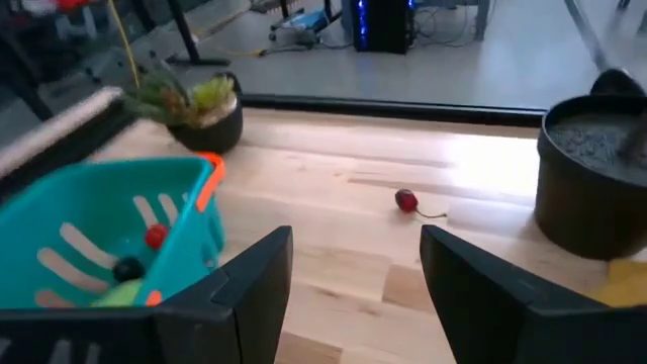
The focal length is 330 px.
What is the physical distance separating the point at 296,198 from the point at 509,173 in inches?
9.37

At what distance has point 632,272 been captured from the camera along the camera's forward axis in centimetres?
25.0

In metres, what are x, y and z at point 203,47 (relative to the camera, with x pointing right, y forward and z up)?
(-1.373, 3.535, 1.470)

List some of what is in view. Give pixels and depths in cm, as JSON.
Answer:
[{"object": "stem", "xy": [430, 216], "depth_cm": 32.8}]

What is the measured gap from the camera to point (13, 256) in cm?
25.7

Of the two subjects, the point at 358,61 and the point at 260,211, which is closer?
the point at 260,211

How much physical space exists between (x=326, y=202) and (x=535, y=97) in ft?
6.99

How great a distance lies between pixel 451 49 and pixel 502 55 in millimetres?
392

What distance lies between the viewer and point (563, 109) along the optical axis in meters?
0.28

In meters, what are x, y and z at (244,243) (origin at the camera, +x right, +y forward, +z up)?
(-0.088, 0.336, -0.062)

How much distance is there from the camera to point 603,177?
0.21m

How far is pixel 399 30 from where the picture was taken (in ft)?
8.69

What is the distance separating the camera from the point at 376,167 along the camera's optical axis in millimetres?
397

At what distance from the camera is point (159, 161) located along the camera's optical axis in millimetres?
308

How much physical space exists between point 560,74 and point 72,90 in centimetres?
415.5

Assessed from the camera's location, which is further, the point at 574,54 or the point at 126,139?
the point at 574,54

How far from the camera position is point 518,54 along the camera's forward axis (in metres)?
2.47

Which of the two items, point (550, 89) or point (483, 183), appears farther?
point (550, 89)
